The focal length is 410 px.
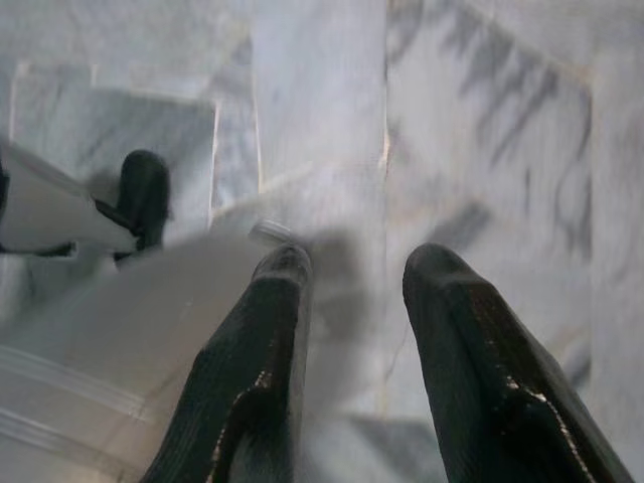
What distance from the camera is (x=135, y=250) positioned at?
0.577 metres

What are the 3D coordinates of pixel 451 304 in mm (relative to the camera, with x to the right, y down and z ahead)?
(23, 12, 72)

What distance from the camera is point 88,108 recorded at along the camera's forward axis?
0.636 m

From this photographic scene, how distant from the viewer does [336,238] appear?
63.1cm

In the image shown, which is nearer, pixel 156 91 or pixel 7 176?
pixel 7 176

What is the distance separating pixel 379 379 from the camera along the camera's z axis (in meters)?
0.645

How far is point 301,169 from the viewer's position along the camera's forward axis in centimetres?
63.0

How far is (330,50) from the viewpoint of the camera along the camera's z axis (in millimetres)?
624

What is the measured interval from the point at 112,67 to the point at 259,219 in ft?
1.091

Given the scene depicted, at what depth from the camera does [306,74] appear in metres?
0.626

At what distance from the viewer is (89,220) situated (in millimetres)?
446

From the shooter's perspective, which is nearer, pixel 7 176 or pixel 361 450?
pixel 7 176

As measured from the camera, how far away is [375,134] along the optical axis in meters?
0.627

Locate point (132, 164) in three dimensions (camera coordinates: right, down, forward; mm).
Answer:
(-276, -106, 586)

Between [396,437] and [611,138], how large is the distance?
22.86 inches

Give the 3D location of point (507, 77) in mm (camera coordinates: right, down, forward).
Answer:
(287, -248, 626)

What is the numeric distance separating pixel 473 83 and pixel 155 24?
1.653ft

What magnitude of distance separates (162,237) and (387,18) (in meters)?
0.487

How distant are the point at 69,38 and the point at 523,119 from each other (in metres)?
0.722

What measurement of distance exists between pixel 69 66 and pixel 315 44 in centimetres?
38.8
